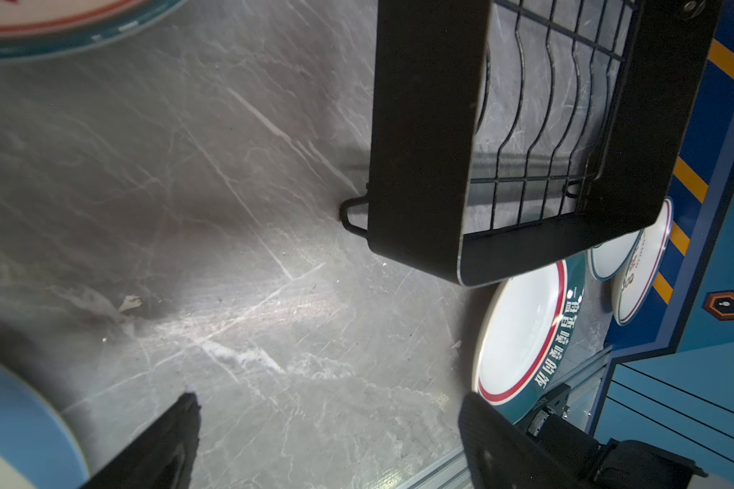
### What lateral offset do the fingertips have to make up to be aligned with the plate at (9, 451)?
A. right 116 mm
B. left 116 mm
B

